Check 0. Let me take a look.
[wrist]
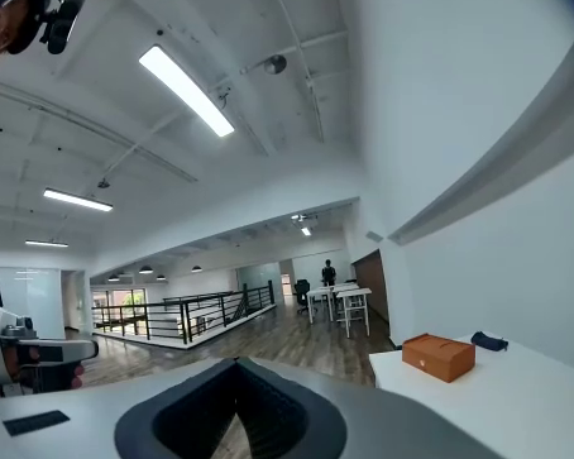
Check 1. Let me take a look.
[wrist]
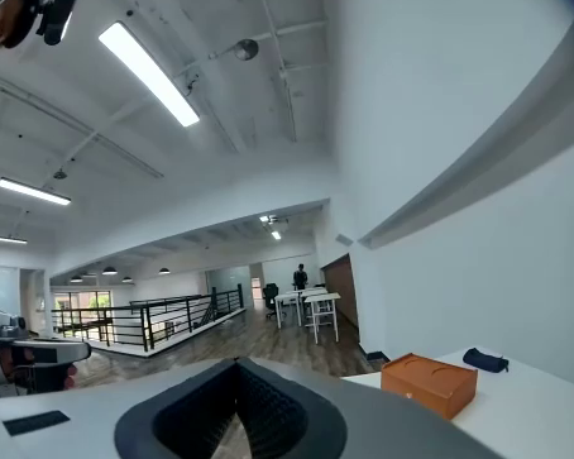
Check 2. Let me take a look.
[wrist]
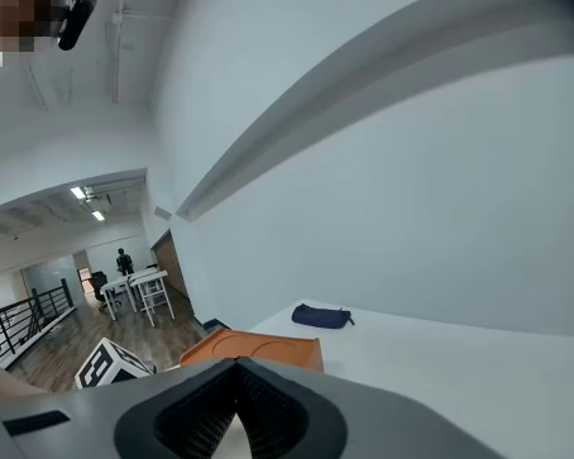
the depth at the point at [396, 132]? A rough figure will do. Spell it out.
Fifty-six centimetres

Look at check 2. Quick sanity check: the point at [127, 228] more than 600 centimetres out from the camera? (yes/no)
No

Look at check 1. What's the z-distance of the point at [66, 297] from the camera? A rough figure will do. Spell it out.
Two hundred fifty-one centimetres

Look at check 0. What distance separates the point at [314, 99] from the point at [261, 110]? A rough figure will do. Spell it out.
Sixty-six centimetres

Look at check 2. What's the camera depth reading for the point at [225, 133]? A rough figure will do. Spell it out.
Ninety centimetres

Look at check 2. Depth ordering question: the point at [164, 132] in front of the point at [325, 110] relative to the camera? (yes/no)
No

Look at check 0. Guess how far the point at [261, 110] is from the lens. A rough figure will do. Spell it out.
Two hundred thirty-one centimetres

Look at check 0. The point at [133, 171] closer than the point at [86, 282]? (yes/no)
Yes

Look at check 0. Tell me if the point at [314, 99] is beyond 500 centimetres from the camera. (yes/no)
No

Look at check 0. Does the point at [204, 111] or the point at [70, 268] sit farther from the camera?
The point at [70, 268]

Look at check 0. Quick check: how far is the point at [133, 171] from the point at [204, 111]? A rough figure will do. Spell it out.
Two hundred twenty centimetres

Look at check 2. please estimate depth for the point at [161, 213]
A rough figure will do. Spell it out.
One hundred ninety-seven centimetres

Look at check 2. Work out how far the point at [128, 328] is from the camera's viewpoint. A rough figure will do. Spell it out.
Two hundred twelve centimetres

